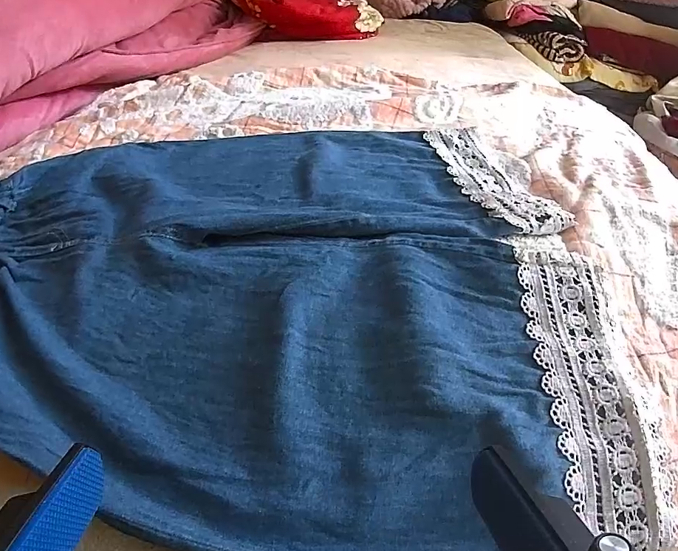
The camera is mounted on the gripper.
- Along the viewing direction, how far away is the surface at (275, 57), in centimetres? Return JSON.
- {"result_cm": 87.4}
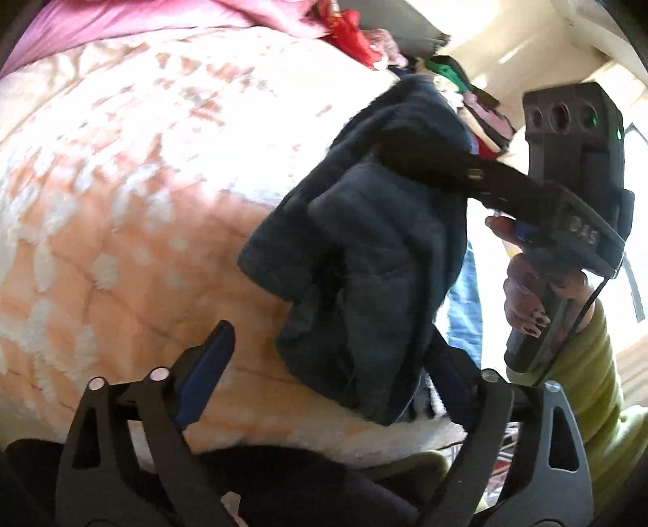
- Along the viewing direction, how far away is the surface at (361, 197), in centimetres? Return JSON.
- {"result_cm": 8.2}
